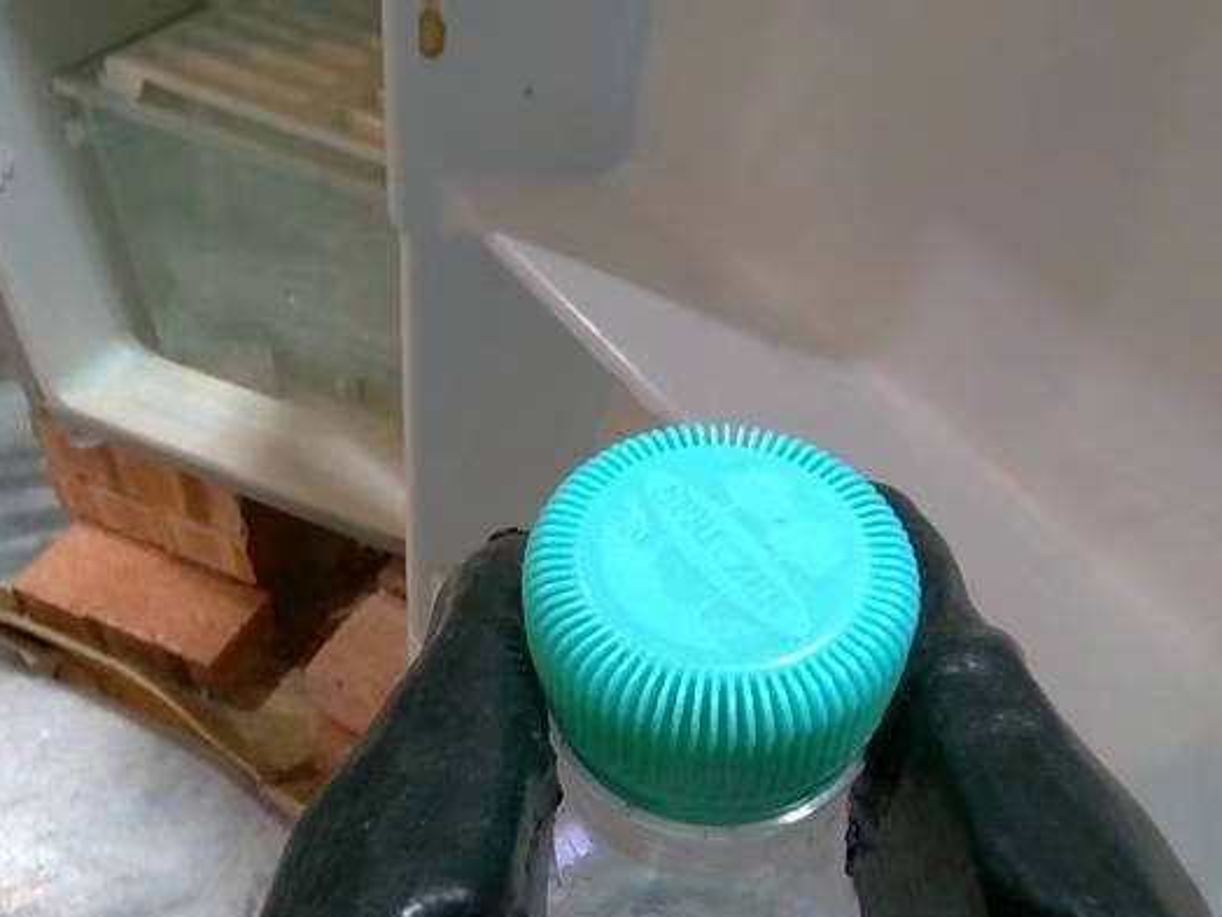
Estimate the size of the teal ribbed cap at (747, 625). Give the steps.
True size ≈ 2.9 cm
Edge pixels: (528, 625), (913, 625)
Size in the image = 913 - 528 = 385 px
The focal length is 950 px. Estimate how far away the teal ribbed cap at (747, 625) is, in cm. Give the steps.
Distance from the camera = focal length · true size / size in the image = 950 · 2.9 / 385 = 7.2 cm
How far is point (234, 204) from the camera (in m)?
0.651
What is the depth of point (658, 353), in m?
0.291
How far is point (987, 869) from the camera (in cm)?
6.0
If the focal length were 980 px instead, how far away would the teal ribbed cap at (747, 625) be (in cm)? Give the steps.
Distance from the camera = focal length · true size / size in the image = 980 · 2.9 / 385 = 7.4 cm
